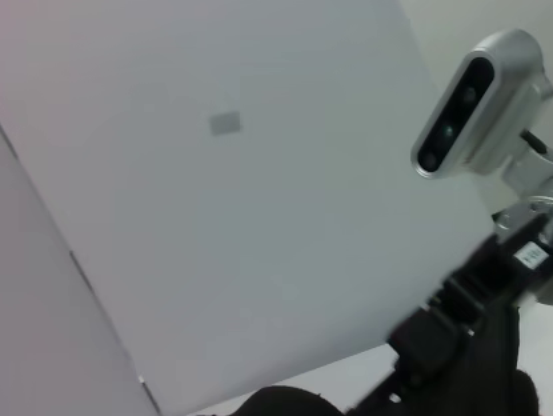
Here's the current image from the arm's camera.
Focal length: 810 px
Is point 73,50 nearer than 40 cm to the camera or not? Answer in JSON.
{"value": false}
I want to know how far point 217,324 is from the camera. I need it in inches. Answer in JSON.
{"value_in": 33.3}
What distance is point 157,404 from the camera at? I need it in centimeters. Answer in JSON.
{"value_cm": 88.1}
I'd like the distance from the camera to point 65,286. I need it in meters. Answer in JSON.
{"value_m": 0.807}
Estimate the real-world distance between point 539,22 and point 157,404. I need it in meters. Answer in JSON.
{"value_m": 1.242}
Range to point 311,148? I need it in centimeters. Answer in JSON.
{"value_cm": 78.0}
